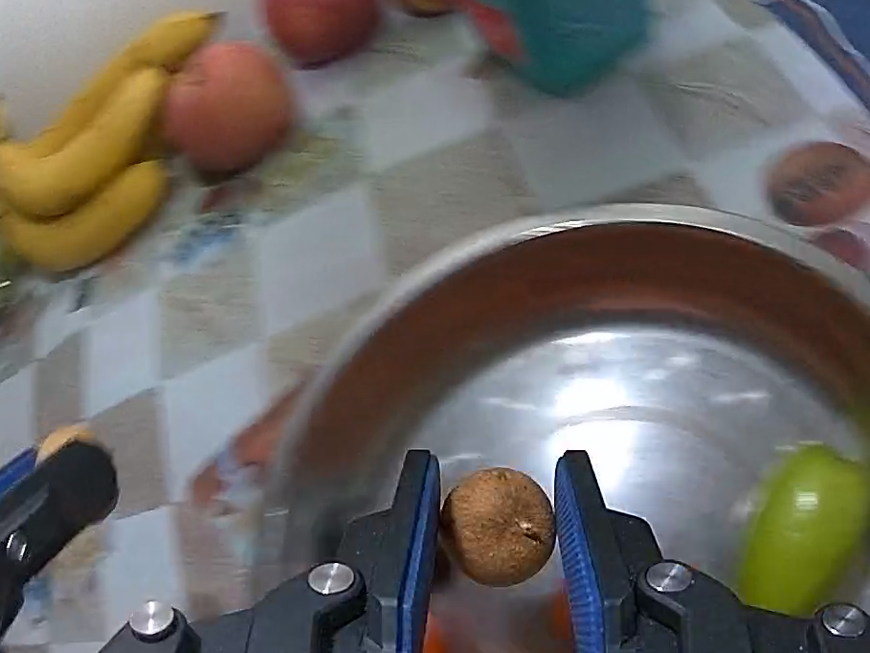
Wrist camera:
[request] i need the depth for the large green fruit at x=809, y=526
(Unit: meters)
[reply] 0.135 metres
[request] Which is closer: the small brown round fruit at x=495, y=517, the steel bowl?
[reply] the small brown round fruit
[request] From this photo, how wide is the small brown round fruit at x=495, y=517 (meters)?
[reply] 0.023 metres
